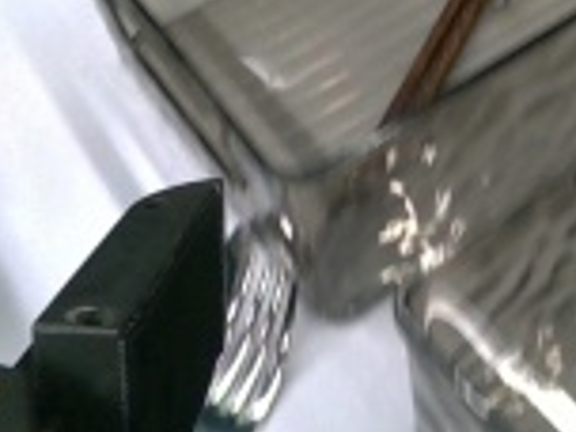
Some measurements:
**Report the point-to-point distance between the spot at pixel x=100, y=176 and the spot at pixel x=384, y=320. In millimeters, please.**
Straight line: 114 mm.

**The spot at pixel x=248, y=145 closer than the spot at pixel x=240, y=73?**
yes

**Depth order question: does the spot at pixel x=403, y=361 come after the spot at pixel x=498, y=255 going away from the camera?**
yes

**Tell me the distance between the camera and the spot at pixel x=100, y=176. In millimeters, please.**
Around 292 mm.

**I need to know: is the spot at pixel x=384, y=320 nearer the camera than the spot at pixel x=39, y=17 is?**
yes

